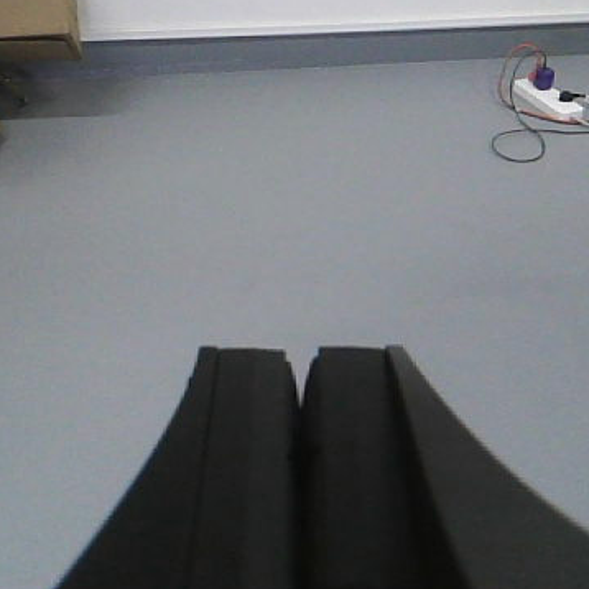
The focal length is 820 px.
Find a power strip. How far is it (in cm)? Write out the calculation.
Pixel: (548, 102)
Edges: (513, 89), (584, 112)
Apparent span = sqrt((584 - 513)**2 + (112 - 89)**2) = 75 px
Physical span ~ 19.9 cm
Depth = focal length * physical span / apparent span = 820 * 19.9 / 75 = 217.6 cm
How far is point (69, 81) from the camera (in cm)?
229.3
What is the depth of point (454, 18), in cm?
239.0
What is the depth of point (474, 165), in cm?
195.6
